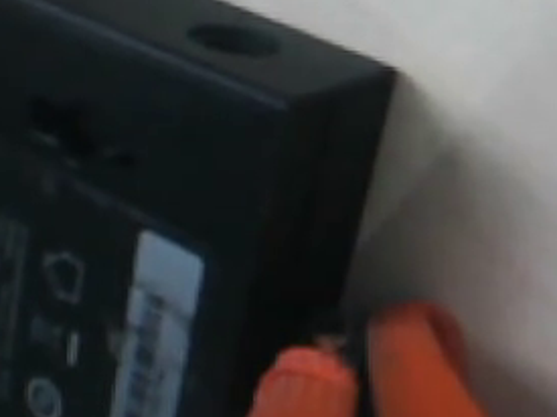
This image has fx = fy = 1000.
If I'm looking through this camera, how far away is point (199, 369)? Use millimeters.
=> 111
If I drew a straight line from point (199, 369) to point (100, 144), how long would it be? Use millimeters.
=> 27
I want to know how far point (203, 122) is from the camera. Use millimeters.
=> 102
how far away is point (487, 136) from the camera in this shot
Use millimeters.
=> 110
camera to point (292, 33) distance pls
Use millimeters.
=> 117
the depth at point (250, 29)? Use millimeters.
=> 115
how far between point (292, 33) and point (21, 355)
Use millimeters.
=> 51
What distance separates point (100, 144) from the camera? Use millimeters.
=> 111
